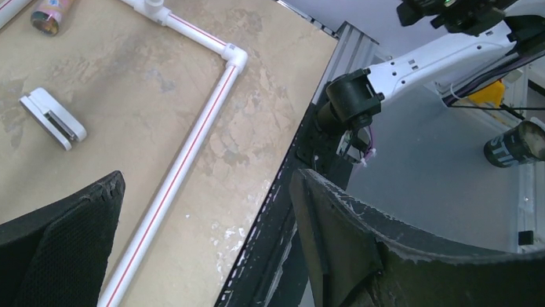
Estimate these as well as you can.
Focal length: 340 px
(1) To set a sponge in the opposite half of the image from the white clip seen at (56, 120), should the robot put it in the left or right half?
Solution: right
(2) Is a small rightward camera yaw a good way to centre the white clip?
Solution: no
